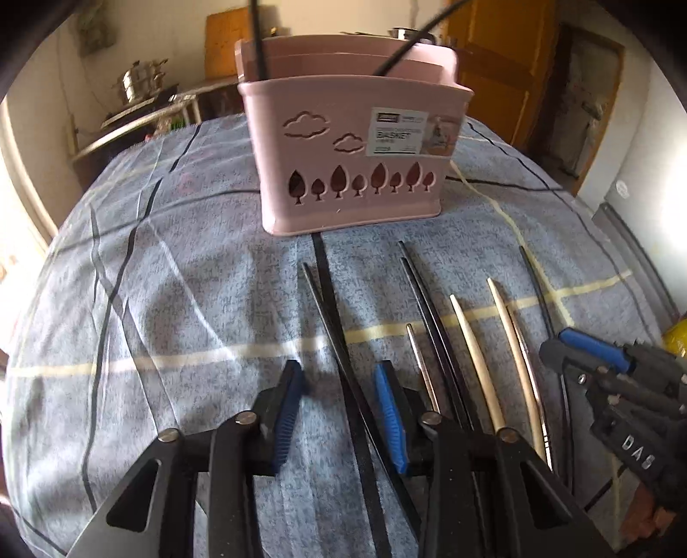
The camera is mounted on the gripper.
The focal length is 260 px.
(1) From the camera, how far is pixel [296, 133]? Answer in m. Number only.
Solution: 0.126
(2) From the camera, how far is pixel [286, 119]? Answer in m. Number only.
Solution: 0.117
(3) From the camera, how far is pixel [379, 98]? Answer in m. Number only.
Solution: 0.115
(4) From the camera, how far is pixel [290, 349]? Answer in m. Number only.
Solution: 0.131
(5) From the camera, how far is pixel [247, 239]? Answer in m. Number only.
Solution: 0.175
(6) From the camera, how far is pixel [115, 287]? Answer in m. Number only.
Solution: 0.149
